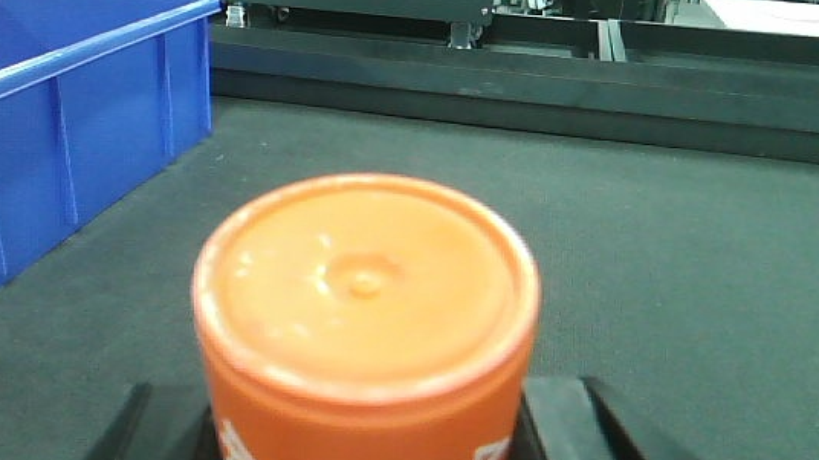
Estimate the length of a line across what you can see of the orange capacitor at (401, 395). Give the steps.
Real span ≈ 3.8 cm
Opposite edges: (210, 395), (520, 395)
Span in the image = 520 - 210 = 310 px
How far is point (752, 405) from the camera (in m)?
0.520
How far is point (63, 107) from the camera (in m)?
0.656
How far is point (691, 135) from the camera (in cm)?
95.3
